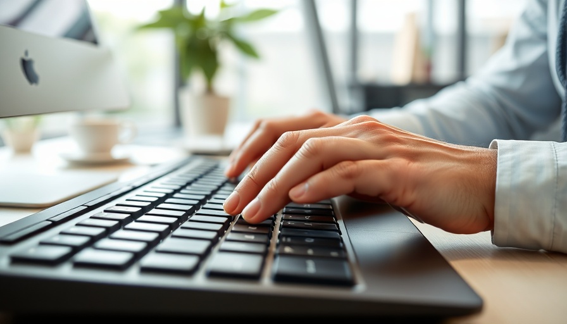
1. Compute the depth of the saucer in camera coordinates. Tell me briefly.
Looks like 101.5 cm.
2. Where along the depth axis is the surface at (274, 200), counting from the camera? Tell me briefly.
Around 65.7 cm.
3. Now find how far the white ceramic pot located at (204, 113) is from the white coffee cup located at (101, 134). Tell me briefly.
Straight line: 44.9 cm.
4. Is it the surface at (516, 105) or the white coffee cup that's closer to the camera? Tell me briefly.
The white coffee cup, by the look of it.
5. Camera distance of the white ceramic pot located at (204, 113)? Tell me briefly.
The white ceramic pot located at (204, 113) sits about 148.2 cm away.
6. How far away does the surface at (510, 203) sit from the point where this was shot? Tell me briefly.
Looks like 65.9 cm.
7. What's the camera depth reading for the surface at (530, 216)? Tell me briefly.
The camera is 65.5 cm from the surface at (530, 216).
